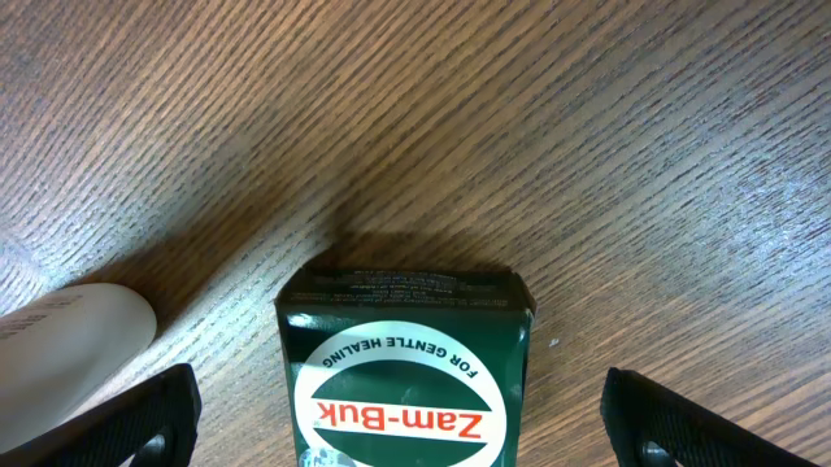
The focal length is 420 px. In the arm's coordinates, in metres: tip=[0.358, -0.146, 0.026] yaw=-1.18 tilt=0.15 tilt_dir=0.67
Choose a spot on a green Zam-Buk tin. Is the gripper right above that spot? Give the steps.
Green Zam-Buk tin: pixel (405, 341)
Where the gripper would land: (413, 358)
Offset right in the picture ≈ -0.002 m
Offset up in the picture ≈ 0.004 m
Picture right, in the arm's axes = (cos(yaw), sin(yaw)) = (cos(-1.18), sin(-1.18)) = (0.381, -0.925)
Picture up, in the arm's axes = (-sin(yaw), cos(yaw)) = (0.925, 0.381)
Move = offset right * picture right + offset up * picture up = -0.002 * (0.381, -0.925) + 0.004 * (0.925, 0.381) = (0.003, 0.003) m
Goal = tip + move = (0.358, -0.146) + (0.003, 0.003) = (0.361, -0.143) m
Length of the move = sqrt(0.003^2 + 0.003^2) = 0.004 m
Lined up (within 0.02 m)? 0.004 < 0.02, so yes
